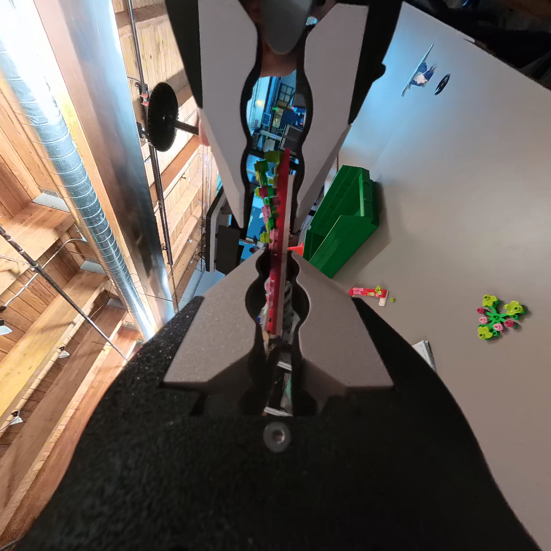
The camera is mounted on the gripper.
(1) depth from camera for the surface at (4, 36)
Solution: approximately 1230 mm
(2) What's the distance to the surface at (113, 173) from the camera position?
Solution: approximately 2474 mm
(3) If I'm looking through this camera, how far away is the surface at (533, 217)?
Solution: approximately 245 mm
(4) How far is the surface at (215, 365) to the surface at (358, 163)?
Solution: approximately 951 mm
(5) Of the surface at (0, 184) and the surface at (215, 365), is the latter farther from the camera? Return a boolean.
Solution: false
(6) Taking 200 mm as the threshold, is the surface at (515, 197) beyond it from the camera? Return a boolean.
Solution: true
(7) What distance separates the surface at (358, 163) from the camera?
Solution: approximately 848 mm
